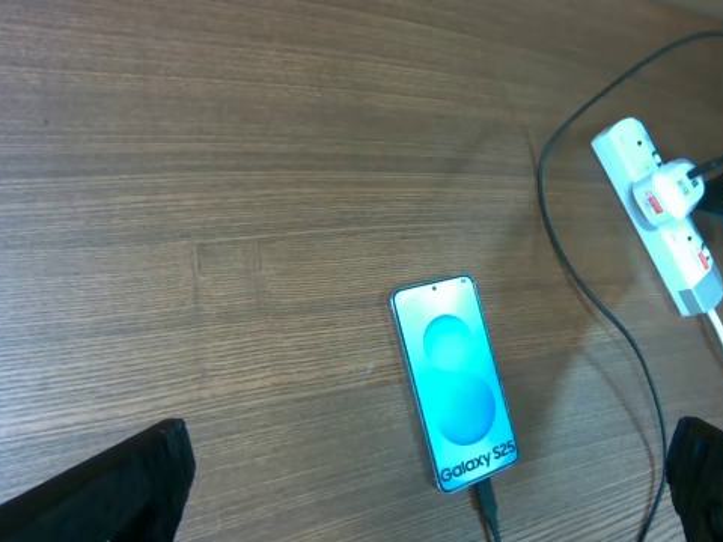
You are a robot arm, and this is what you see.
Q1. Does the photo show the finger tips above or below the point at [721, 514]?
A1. Above

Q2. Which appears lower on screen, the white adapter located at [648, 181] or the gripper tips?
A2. The gripper tips

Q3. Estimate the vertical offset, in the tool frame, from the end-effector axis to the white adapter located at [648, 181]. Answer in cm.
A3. Down 4.9 cm

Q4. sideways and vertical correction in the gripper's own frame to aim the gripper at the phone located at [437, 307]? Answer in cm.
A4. Right 0.3 cm, then down 11.0 cm

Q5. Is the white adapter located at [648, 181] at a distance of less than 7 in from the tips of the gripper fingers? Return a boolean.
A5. False

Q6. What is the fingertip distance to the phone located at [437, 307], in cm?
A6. 26.5 cm

